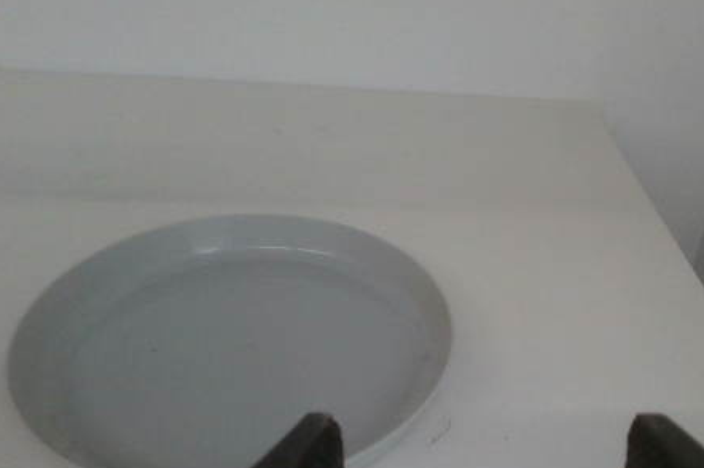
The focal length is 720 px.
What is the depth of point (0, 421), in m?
0.29
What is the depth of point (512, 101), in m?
0.62
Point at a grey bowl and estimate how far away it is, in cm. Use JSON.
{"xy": [230, 341], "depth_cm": 33.9}
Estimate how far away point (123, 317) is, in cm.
34.7
